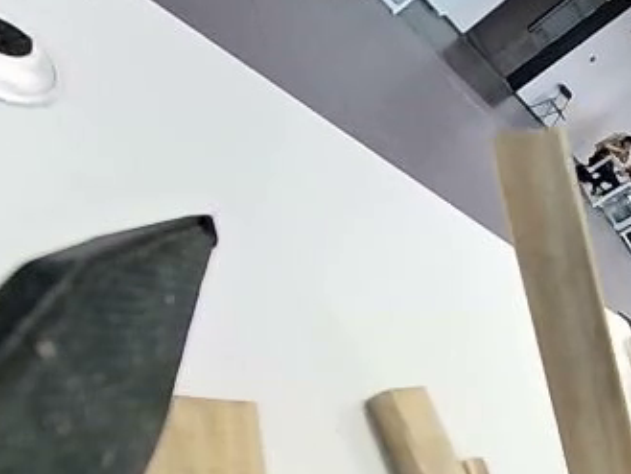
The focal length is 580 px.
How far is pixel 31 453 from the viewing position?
5.7cm

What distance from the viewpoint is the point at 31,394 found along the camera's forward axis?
0.185 feet

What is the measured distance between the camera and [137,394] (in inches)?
3.00

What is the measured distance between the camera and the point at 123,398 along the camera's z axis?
0.073m

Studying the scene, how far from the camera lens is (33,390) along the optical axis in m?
0.057

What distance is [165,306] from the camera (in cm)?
8.4

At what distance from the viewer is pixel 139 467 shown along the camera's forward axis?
7.7 centimetres
